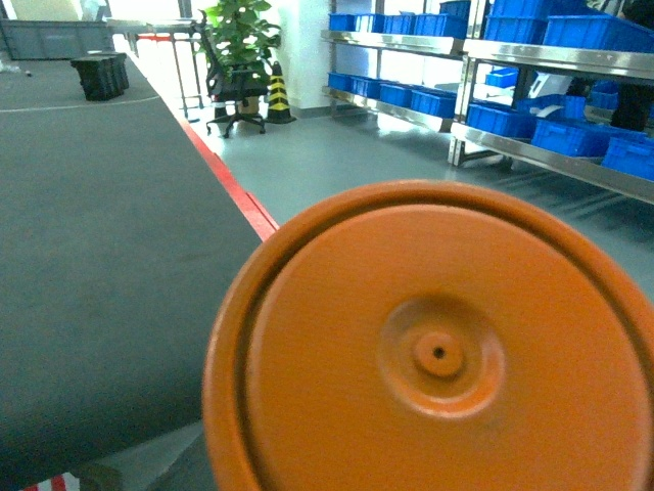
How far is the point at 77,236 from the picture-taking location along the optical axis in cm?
60.3

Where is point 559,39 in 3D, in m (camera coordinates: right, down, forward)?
(1.265, -1.214, 2.280)

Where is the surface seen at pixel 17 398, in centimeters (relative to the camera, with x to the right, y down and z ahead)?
(-27.4, 12.4, 35.5)

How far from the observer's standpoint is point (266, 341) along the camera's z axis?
0.311ft

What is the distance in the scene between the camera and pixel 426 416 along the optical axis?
0.089 m

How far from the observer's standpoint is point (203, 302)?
1.566 ft

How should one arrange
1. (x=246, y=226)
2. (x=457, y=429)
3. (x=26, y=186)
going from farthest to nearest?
(x=26, y=186) > (x=246, y=226) > (x=457, y=429)

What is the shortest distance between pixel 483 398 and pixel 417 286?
2.8cm

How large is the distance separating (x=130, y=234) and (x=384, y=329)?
0.609 meters

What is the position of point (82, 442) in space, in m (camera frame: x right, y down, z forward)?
(-0.221, 0.164, 0.359)

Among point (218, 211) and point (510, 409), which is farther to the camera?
point (218, 211)

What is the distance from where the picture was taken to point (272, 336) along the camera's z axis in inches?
3.75

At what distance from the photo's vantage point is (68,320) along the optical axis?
440 mm

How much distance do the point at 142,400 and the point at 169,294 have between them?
0.140m

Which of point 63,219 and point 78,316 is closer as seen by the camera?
point 78,316

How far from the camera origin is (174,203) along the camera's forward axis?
715 mm

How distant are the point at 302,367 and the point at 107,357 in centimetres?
37.8

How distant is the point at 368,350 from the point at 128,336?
0.401 meters

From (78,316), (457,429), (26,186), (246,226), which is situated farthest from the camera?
(26,186)

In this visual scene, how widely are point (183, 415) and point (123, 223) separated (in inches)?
14.58

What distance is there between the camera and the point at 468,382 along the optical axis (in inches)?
3.60

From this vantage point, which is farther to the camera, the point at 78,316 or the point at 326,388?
the point at 78,316

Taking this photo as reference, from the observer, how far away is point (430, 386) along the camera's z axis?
9.2cm
